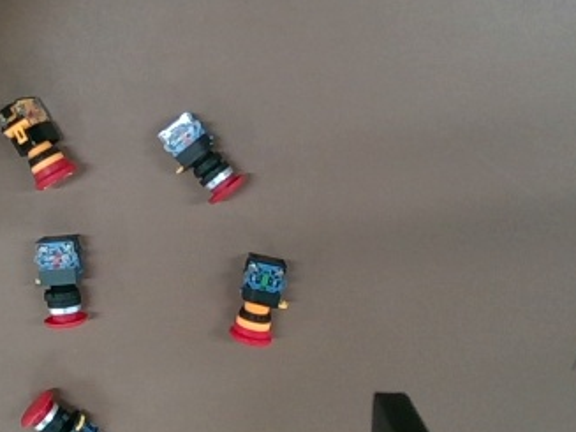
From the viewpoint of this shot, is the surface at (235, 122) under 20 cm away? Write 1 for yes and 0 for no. 0
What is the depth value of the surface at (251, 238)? Roughly 61.4 cm
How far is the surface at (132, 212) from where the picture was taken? Roughly 59.9 cm
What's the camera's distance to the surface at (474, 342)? Roughly 65.4 cm
